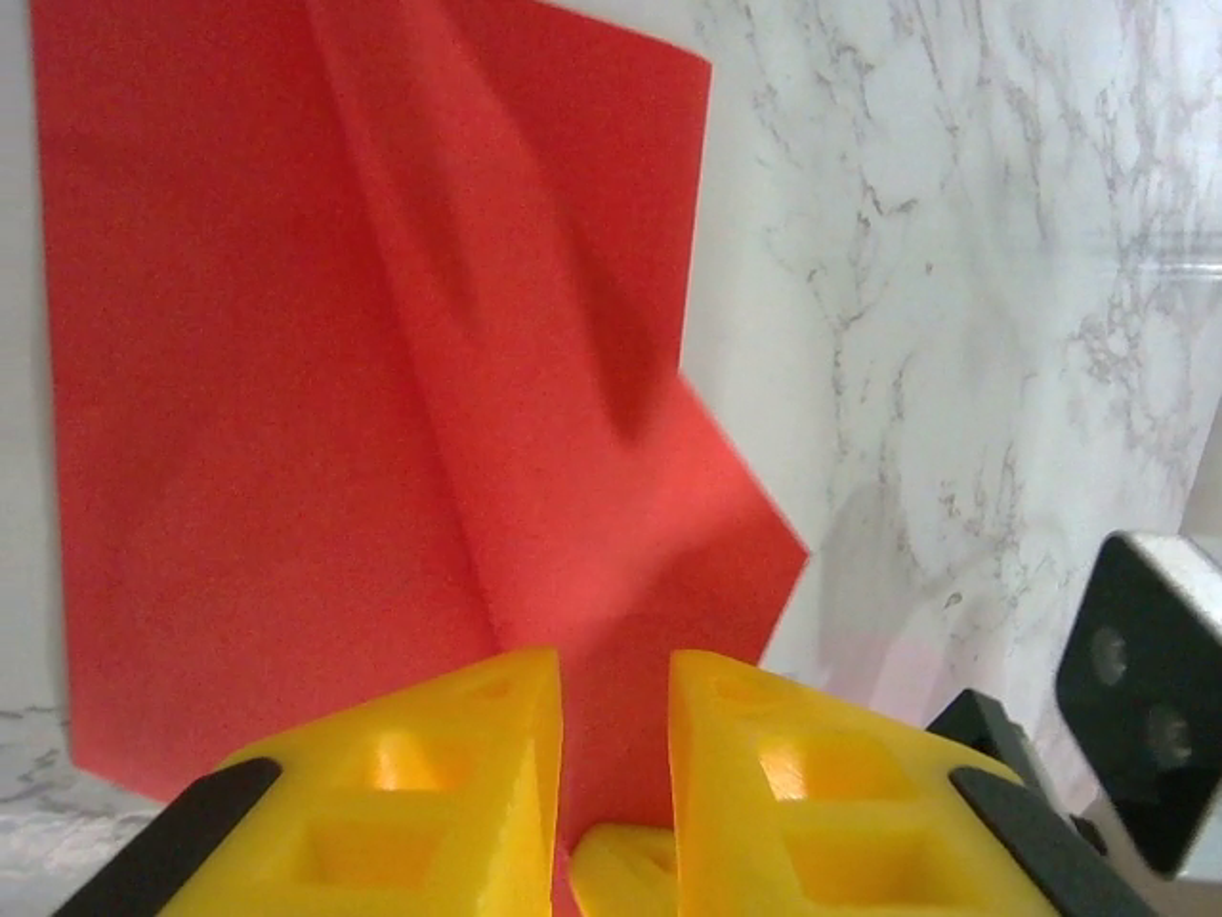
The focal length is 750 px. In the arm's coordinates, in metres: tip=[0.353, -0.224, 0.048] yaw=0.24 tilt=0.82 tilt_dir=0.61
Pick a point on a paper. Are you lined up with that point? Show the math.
Paper: at (287, 383)
Where the gripper would land, going straight down: (455, 598)
Gap right in the image ≈ -0.023 m
Gap up in the image ≈ 0.037 m
Image right, in the arm's axes = (cos(yaw), sin(yaw)) = (cos(0.24), sin(0.24)) = (0.971, 0.238)
Image up, in the arm's axes = (-sin(yaw), cos(yaw)) = (-0.238, 0.971)
Move = gap right · image right + gap up · image up = -0.023 · (0.971, 0.238) + 0.037 · (-0.238, 0.971) = (-0.031, 0.030) m
New position = tip + move = (0.353, -0.224) + (-0.031, 0.030) = (0.322, -0.194) m
Length of the move = √((-0.031)² + 0.030²) = 0.043 m
Lined up (within 0.02 m)? 0.043 ≥ 0.02, so no
